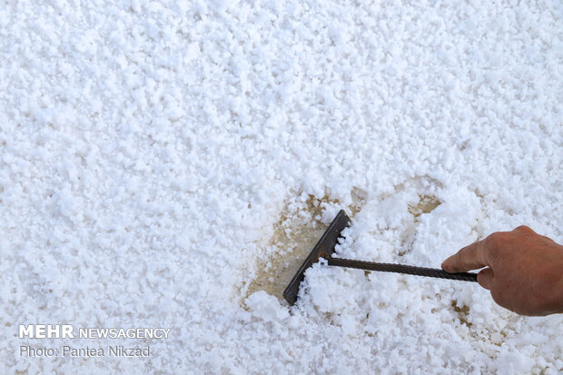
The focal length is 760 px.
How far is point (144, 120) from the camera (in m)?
1.08
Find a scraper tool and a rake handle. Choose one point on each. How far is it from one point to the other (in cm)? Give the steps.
Scraper tool: pixel (329, 250), depth ≈ 102.8 cm
Rake handle: pixel (401, 269), depth ≈ 93.2 cm
Difference in the image plane ≈ 8.5 cm
Depth difference = 102.8 - 93.2 = 9.6 cm
Straight-line distance = √(difference in the image plane² + depth difference²) = √(8.5² + 9.6²) = 12.8 cm
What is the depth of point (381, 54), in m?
1.11
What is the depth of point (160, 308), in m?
1.02
